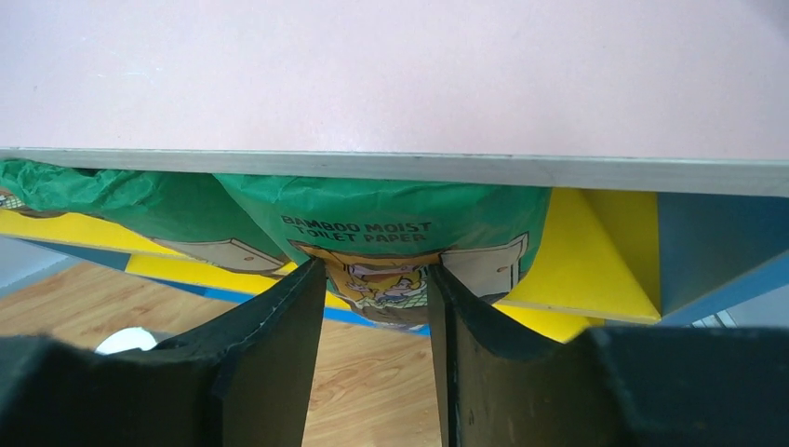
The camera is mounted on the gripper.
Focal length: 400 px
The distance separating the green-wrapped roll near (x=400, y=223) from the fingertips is 52 millimeters.
